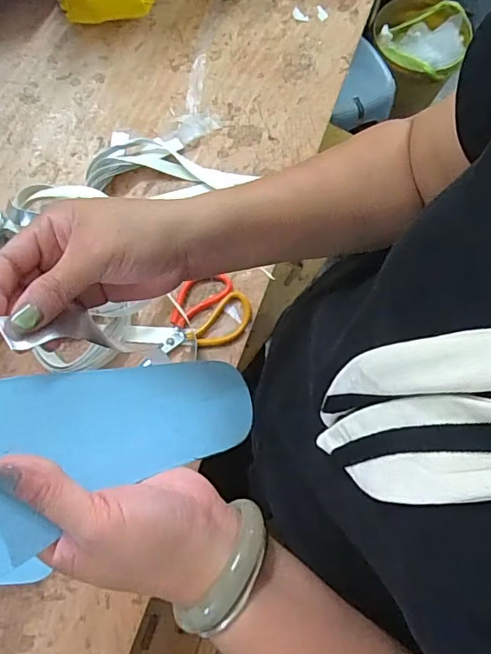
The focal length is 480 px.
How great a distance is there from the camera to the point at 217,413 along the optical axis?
0.34 metres

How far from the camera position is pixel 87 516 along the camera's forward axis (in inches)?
9.41

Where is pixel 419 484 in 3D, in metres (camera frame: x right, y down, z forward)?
(0.062, 0.056, 0.188)

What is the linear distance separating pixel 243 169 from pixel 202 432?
533mm

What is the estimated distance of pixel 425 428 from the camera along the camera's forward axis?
0.631 feet

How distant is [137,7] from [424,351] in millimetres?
869

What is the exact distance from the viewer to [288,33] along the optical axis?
805 millimetres

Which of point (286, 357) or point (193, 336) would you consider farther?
point (193, 336)

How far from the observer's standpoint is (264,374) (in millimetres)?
424

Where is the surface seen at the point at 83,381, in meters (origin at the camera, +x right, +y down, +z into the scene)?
(-0.096, 0.031, 0.283)

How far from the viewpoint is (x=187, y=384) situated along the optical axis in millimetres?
326

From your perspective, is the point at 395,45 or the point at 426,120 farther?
the point at 395,45

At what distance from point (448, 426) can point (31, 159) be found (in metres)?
0.77

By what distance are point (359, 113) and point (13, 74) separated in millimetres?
867

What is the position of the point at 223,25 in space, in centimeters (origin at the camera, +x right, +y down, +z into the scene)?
(-4.0, -53.8, 80.5)

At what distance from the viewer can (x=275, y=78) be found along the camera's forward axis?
78.5cm

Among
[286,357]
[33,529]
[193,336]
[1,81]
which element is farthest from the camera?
[1,81]

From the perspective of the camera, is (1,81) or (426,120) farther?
(1,81)

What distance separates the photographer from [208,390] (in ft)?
1.10

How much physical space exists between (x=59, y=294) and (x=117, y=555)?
0.444ft

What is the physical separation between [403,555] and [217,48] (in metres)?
0.83

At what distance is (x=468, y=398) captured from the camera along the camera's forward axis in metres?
0.18

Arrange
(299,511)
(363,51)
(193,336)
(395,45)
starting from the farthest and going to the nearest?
1. (395,45)
2. (363,51)
3. (193,336)
4. (299,511)
